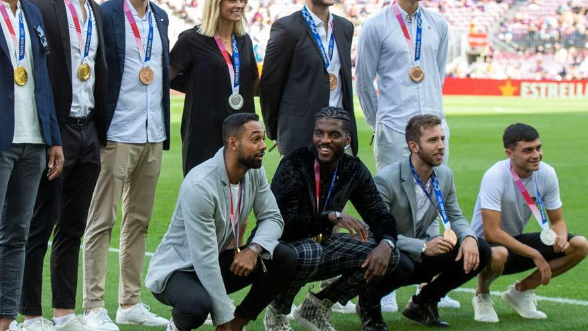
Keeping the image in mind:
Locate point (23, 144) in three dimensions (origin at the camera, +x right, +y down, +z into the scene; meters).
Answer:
(-1.41, -0.11, 5.74)

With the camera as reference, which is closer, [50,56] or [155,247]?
[50,56]

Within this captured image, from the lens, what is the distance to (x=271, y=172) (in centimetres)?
1586

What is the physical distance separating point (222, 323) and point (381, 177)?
162 centimetres

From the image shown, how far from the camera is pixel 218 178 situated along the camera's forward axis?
19.2ft

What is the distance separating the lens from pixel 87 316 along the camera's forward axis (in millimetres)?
6539

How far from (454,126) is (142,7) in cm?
1931

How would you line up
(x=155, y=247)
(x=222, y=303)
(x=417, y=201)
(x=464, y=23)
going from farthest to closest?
(x=464, y=23) → (x=155, y=247) → (x=417, y=201) → (x=222, y=303)

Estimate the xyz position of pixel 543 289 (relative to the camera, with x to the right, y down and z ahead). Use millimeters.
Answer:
(1777, 879, 7916)

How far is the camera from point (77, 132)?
248 inches

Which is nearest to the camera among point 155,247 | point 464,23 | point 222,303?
point 222,303

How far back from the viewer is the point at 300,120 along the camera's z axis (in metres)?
7.12

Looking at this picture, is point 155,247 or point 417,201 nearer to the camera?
point 417,201

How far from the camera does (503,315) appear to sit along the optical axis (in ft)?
23.2

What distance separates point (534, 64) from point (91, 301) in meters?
40.6

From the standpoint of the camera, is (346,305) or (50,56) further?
(346,305)

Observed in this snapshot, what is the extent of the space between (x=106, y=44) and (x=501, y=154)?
12.8m

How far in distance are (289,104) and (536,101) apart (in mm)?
33180

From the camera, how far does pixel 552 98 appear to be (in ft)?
137

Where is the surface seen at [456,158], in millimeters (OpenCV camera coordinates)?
(2620, -108, 17807)

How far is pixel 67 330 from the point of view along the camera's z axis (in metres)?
6.37

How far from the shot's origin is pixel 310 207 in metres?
6.42

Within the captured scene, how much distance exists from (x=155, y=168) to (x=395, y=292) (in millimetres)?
1905
